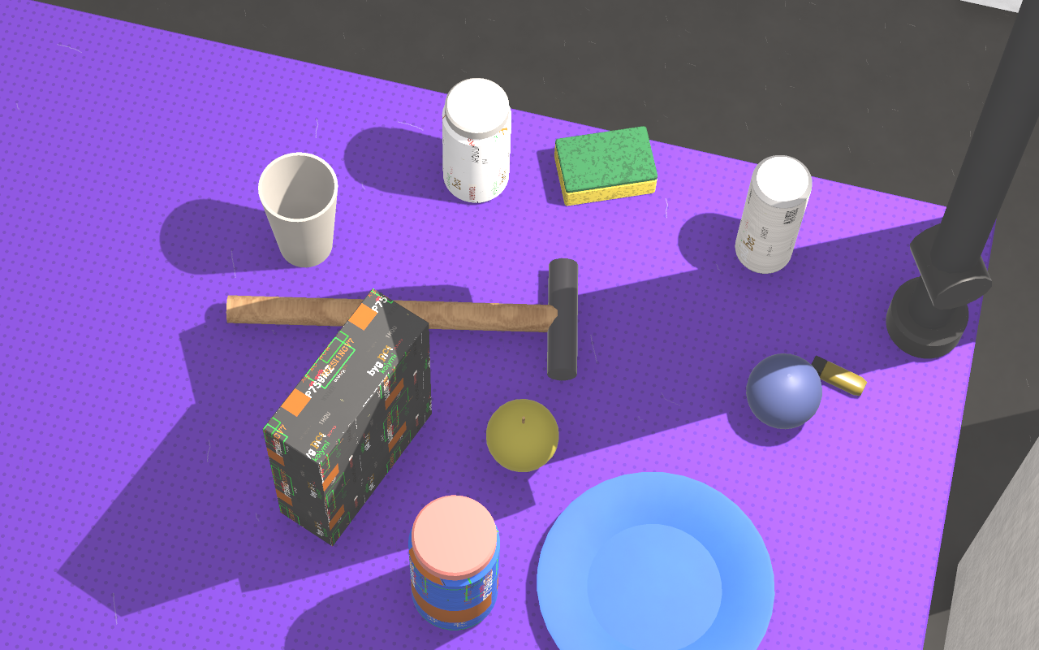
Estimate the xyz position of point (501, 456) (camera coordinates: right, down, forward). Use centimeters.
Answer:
(-1.6, 11.3, 185.4)

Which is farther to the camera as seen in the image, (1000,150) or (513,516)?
(513,516)

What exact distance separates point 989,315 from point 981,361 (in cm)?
7.3

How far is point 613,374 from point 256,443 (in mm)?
325

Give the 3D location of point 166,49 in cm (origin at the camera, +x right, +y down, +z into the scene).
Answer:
(-34.0, -26.6, 207.0)

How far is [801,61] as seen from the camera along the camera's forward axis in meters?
3.15

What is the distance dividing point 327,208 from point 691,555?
1.436 feet

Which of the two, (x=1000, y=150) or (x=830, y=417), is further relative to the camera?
(x=830, y=417)

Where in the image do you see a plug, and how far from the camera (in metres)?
(838, 376), 1.922 metres

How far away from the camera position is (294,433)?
1.70 m

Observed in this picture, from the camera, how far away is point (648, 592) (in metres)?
1.84

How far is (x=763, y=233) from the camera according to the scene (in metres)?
1.91

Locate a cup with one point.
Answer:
(300, 197)

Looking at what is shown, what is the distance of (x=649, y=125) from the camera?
10.159ft

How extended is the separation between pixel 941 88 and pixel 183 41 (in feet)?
4.66

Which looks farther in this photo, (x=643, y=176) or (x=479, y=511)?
(x=643, y=176)

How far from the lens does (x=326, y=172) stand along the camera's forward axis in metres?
1.90

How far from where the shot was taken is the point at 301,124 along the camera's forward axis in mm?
2037

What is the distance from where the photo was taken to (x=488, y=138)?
1.90m
